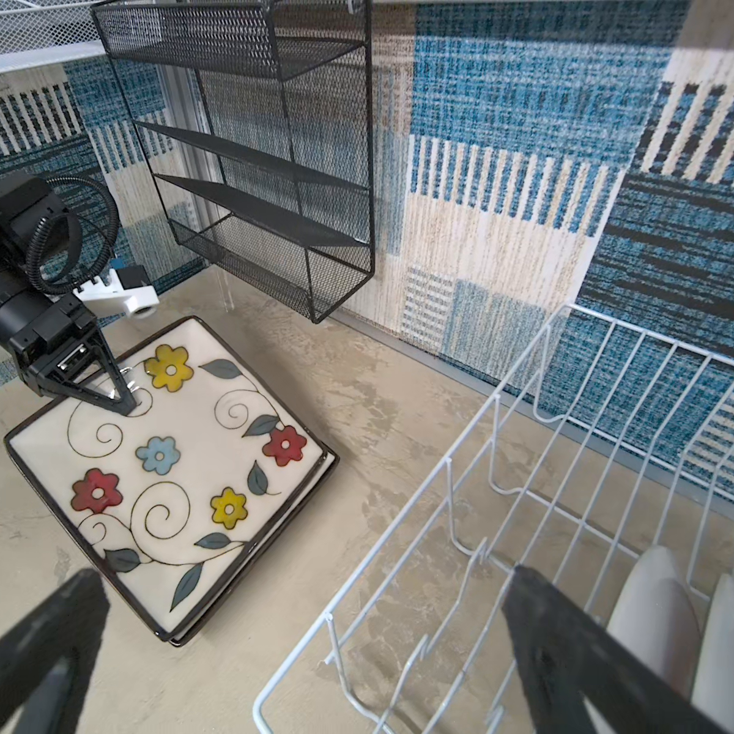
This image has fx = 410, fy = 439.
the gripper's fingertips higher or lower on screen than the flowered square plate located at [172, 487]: Lower.
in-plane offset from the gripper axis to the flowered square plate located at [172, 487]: Left by 5.2in, down by 7.5in.
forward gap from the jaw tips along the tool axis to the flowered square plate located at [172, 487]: 9.6in.
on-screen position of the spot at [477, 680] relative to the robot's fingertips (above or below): Below.
